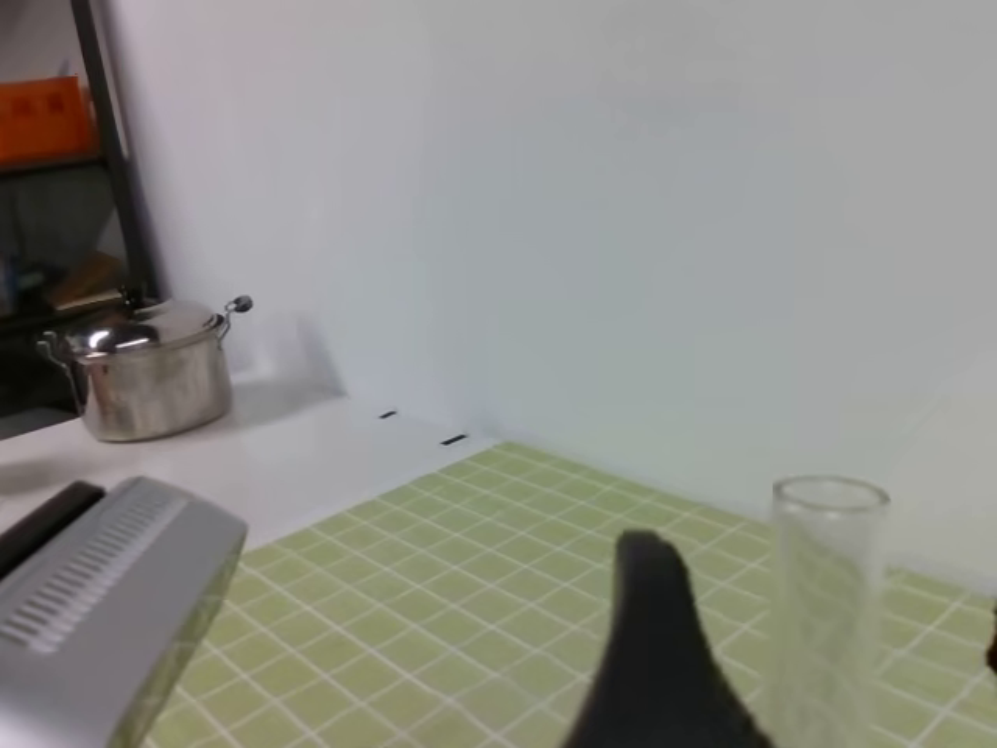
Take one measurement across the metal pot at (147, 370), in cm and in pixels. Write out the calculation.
Real span ≈ 18.2 cm
Edge pixels: (142, 309), (164, 435)
Span in pixels = √((164 − 142)² + (435 − 309)²) = 128 px
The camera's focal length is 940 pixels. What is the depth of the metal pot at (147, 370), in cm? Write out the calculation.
Depth = focal length × real span ÷ span in pixels = 940 × 18.2 ÷ 128 = 133.7 cm
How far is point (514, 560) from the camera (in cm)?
82.5
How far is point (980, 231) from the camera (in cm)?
63.5
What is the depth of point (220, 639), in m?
0.748
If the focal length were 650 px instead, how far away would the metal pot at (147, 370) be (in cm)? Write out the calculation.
Depth = focal length × real span ÷ span in pixels = 650 × 18.2 ÷ 128 = 92.4 cm
